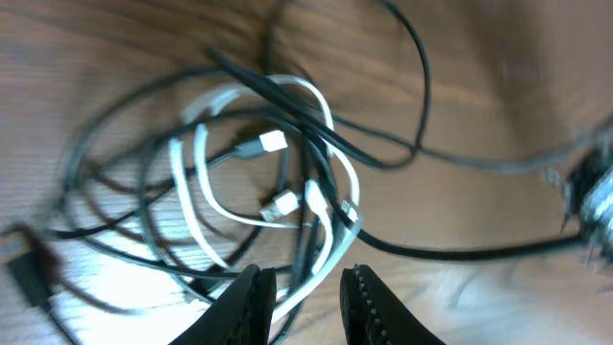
Q1. Please tell me the depth of point (55, 261) as seen from the camera. (Unit: mm)
A1. 174 mm

Q2. what is distance of point (157, 100) to the camera
(Unit: mm)
A2. 185 mm

Q3. how far is it point (157, 100) to point (360, 38)
(Unit: mm)
A3. 155 mm

Q4. Depth to point (457, 285), please. (Unit: mm)
A4. 346 mm

Q5. Please estimate how far point (457, 285) lies from point (529, 65). (Unit: mm)
A5. 258 mm

Q6. Is point (254, 134) more in the foreground than point (357, 92)?
A6. yes

Q7. Please report the distance between the lens and point (529, 65). (Unit: mm)
A7. 345 mm

